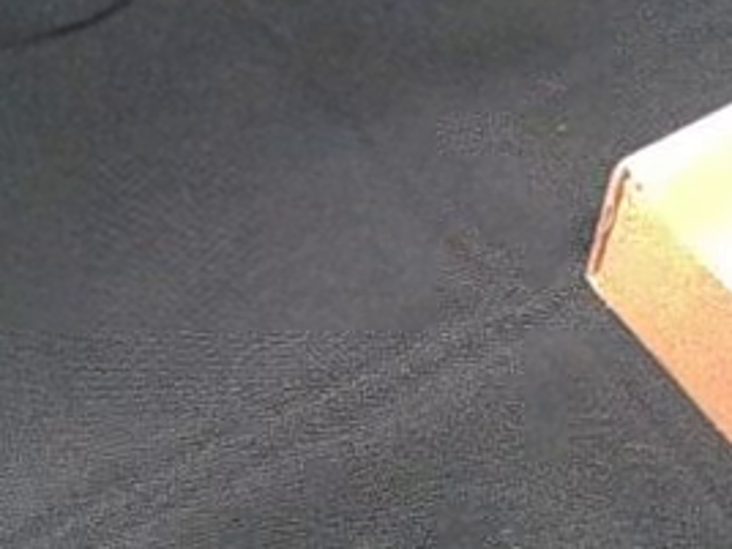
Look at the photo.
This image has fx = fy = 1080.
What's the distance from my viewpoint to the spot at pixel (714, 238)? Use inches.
The spot at pixel (714, 238) sits about 10 inches away.
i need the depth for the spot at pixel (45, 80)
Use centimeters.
Its depth is about 28 centimeters.
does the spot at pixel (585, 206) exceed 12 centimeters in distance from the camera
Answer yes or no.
Yes.
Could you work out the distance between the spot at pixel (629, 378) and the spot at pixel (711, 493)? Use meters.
I'd say 0.03 meters.
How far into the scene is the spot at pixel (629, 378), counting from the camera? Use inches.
It's about 9 inches away.
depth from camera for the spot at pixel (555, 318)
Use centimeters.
It's 25 centimeters away.
